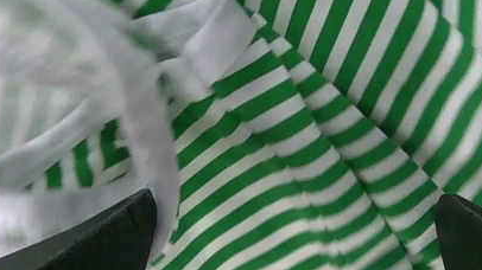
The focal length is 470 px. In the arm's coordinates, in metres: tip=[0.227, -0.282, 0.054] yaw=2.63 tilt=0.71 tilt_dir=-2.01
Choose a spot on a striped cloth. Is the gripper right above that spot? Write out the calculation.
Striped cloth: at (379, 94)
Spot straight below the gripper: (304, 191)
Error right in the picture: about 0.026 m
Error up in the picture: about 0.035 m
Picture right, in the arm's axes = (cos(yaw), sin(yaw)) = (cos(2.63), sin(2.63)) = (-0.872, 0.490)
Picture up, in the arm's axes = (-sin(yaw), cos(yaw)) = (-0.490, -0.872)
Move = error right * picture right + error up * picture up = 0.026 * (-0.872, 0.490) + 0.035 * (-0.490, -0.872) = (-0.040, -0.018) m
New position = tip + move = (0.227, -0.282) + (-0.040, -0.018) = (0.187, -0.300) m
Distance to move = sqrt((-0.040)^2 + (-0.018)^2) = 0.044 m
Lined up (within 0.02 m)? 0.044 >= 0.02, so no
